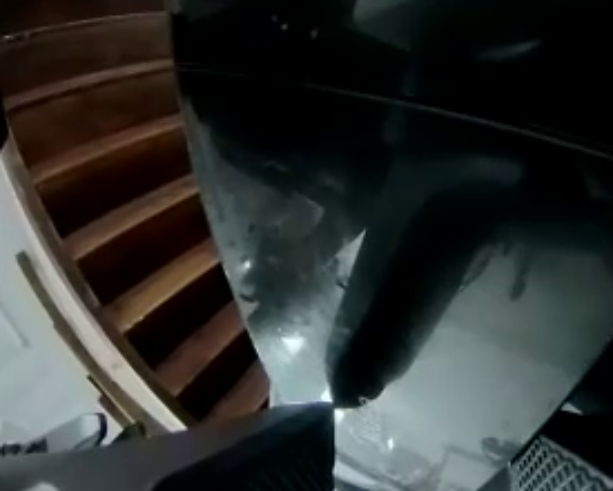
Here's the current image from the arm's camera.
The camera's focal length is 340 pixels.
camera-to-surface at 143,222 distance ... 1.26 metres.
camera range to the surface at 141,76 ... 1.35 metres.
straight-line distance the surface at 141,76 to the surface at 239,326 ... 1.09 metres.
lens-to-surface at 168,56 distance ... 1.55 metres.
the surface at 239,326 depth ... 1.42 metres.
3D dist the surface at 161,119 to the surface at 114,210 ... 0.45 metres.
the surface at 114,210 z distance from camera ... 1.31 metres.
